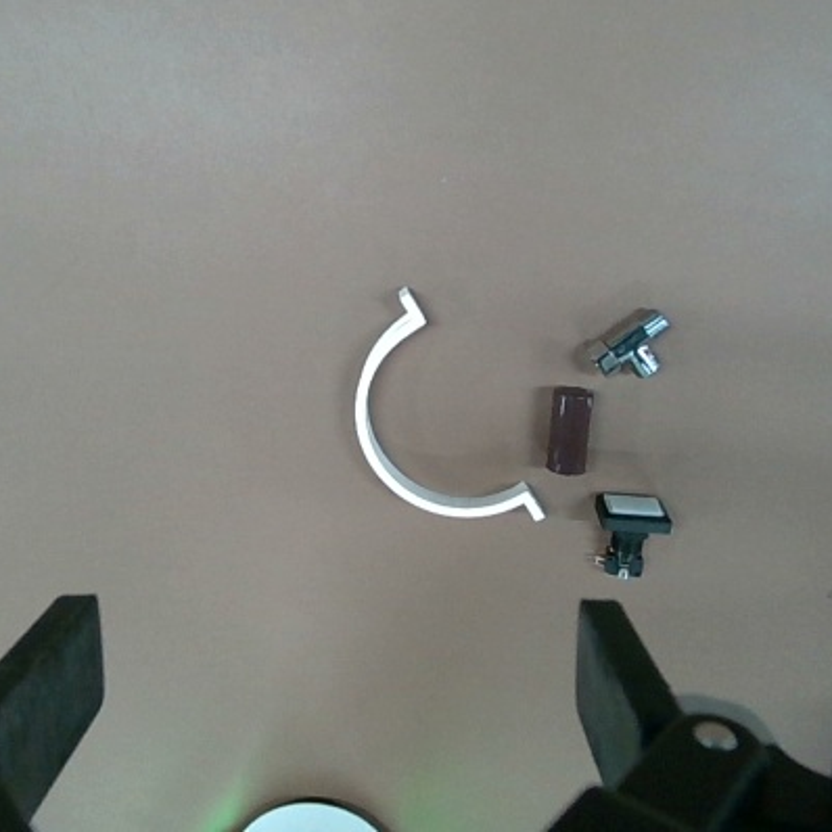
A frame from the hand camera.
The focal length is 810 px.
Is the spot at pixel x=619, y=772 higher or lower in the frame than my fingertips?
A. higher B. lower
B
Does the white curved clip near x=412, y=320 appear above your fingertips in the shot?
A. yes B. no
A
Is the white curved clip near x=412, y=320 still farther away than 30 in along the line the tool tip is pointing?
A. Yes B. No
B
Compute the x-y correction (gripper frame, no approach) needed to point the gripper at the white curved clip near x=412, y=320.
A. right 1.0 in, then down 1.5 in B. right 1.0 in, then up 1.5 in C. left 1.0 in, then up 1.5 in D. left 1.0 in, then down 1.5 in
B
